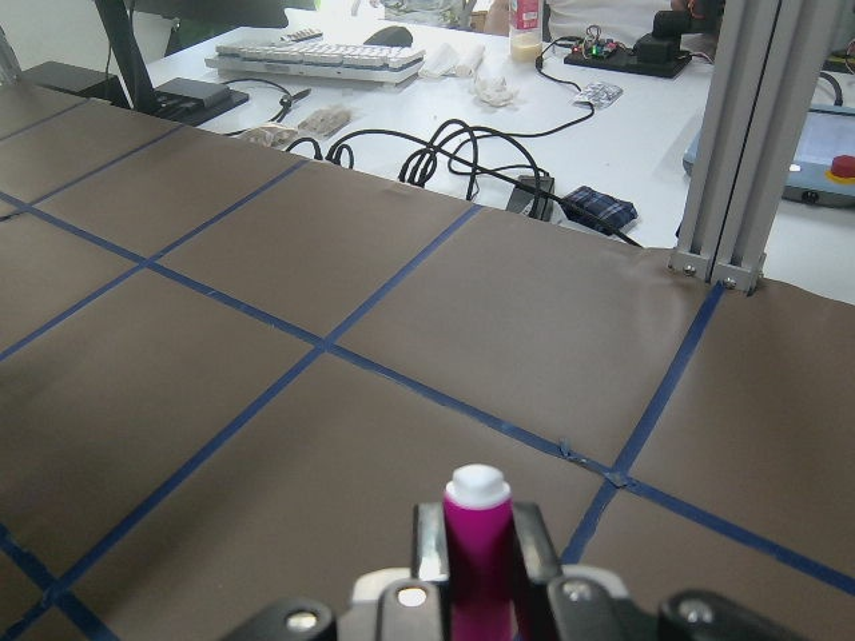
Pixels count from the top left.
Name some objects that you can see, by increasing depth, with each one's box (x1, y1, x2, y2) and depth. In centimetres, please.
1. aluminum profile post: [669, 0, 844, 292]; 38.4 cm
2. dark plaid pouch: [561, 186, 637, 235]; 71.0 cm
3. black power adapter: [506, 175, 554, 222]; 72.6 cm
4. black cable: [326, 119, 641, 247]; 74.7 cm
5. crumpled tissue: [474, 76, 518, 107]; 99.5 cm
6. black cable: [222, 77, 311, 136]; 105.2 cm
7. black computer monitor: [95, 0, 287, 126]; 106.1 cm
8. white keyboard: [206, 41, 425, 84]; 106.1 cm
9. aluminum profile post: [0, 25, 21, 84]; 107.4 cm
10. black computer mouse: [363, 25, 413, 47]; 120.0 cm

